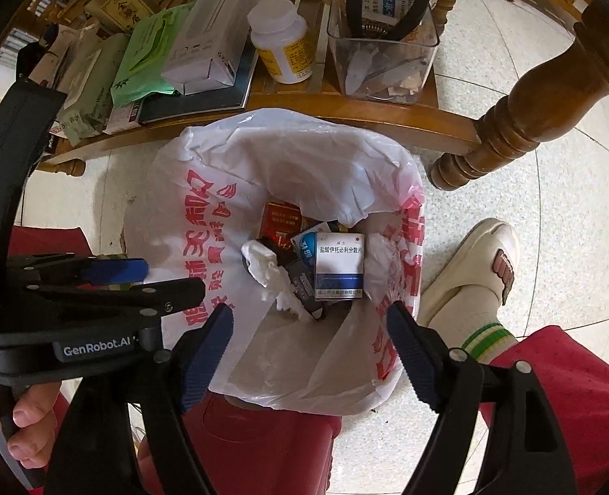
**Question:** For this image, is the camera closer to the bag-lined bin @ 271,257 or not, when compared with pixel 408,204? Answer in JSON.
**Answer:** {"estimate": false}

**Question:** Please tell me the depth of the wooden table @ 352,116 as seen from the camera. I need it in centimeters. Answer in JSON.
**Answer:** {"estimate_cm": 20.4}

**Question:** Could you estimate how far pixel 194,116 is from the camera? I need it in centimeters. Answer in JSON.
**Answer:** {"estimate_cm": 22.6}

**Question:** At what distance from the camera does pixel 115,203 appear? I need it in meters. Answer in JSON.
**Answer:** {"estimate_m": 0.461}

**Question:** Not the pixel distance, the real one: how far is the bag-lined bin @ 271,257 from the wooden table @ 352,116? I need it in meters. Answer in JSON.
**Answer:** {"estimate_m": 0.198}

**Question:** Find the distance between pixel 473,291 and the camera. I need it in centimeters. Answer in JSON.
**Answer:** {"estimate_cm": 27.3}

